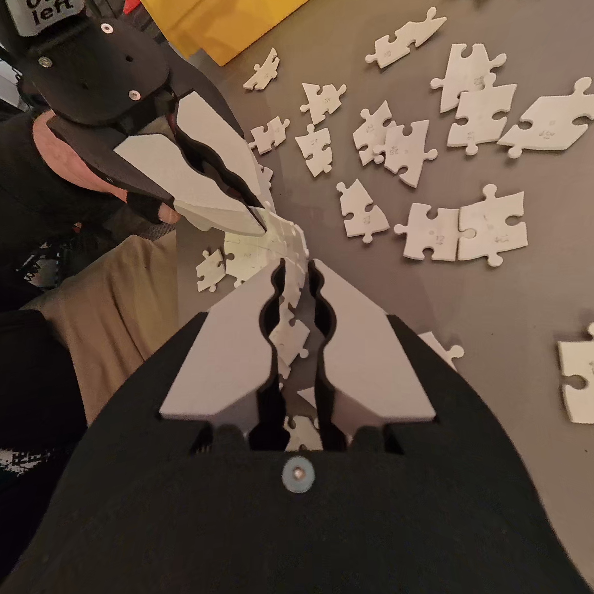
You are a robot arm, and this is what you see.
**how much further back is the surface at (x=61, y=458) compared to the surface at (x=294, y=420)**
It's 0.087 metres farther away.

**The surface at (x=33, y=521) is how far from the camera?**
It's 0.224 metres away.

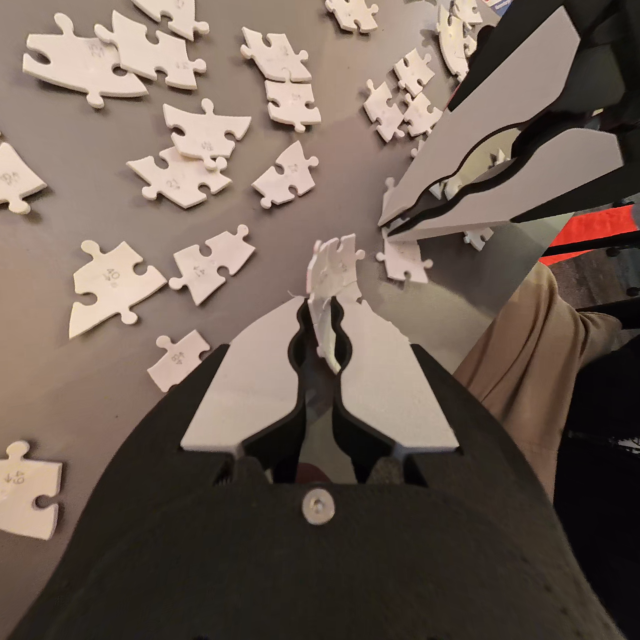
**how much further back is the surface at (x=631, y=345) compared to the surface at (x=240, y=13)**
It's 0.152 metres farther away.

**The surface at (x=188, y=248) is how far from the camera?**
It's 0.126 metres away.

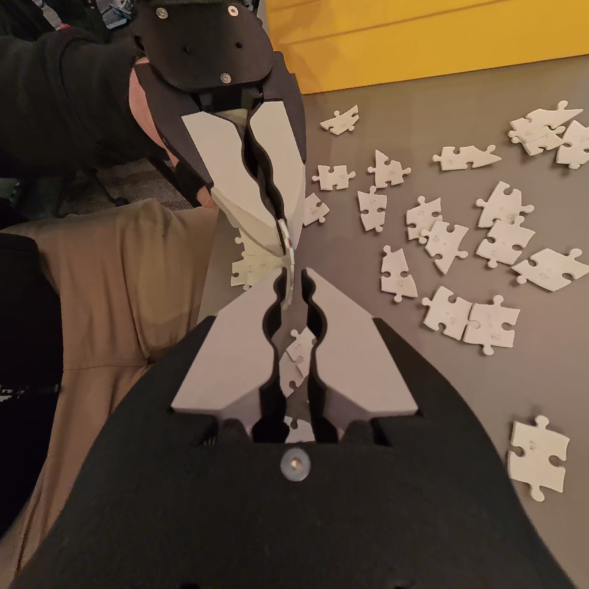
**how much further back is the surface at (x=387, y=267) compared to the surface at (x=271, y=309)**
It's 0.096 metres farther away.

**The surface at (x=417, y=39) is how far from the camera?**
It's 0.218 metres away.

